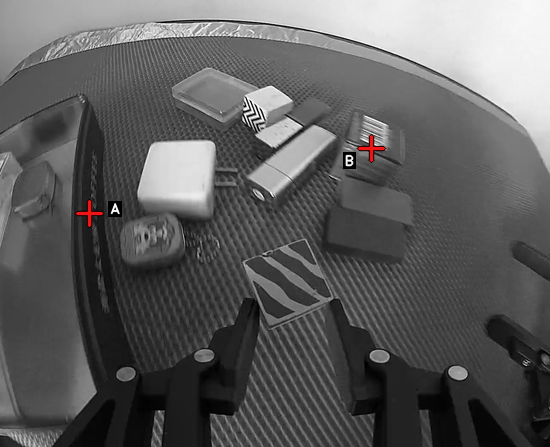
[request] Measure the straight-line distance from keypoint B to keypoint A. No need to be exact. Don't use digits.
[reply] one hundred ninety-seven millimetres
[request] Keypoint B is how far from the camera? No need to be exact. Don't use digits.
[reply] one hundred seventy-six millimetres
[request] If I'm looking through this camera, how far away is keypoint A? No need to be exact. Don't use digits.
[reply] one hundred thirty-nine millimetres
